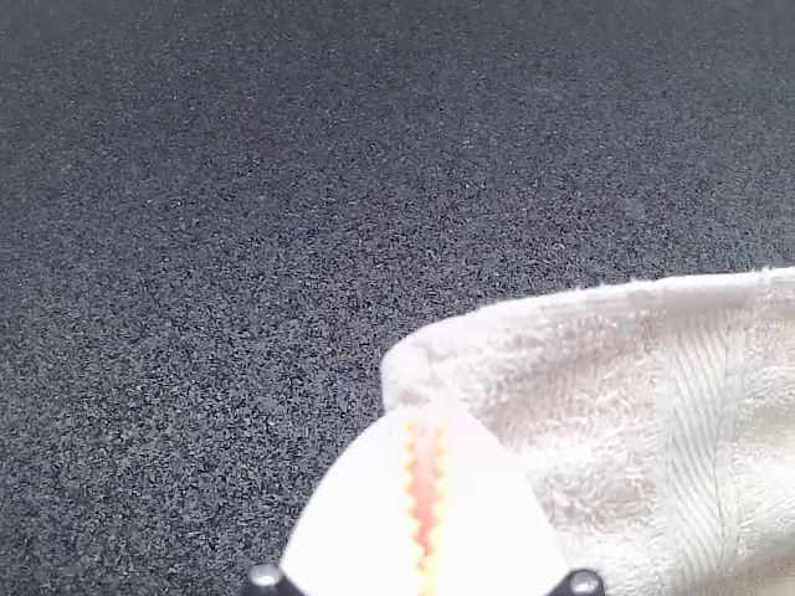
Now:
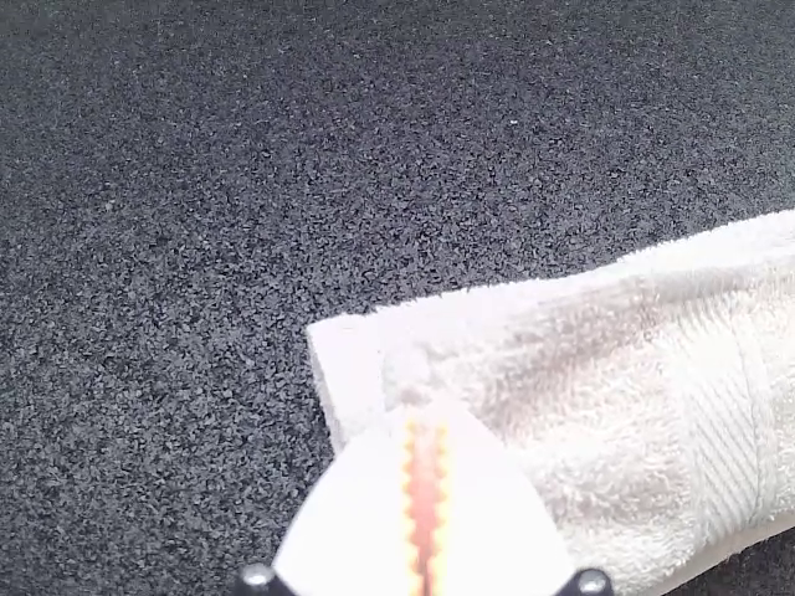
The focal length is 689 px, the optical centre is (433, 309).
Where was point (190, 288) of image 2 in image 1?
[242, 518]
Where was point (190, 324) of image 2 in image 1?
[245, 552]
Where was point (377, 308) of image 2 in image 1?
hidden
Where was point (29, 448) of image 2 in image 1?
out of view
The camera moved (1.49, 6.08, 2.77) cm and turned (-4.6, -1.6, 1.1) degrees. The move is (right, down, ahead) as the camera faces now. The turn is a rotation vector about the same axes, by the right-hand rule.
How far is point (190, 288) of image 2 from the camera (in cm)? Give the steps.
Match in image 1: (242, 518)
Lens distortion: too large to triangulate
Depth by eye ≈ 19.4 cm
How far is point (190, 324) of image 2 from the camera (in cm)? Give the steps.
Match in image 1: (245, 552)
Lens distortion: too large to triangulate
Depth by eye ≈ 18.8 cm
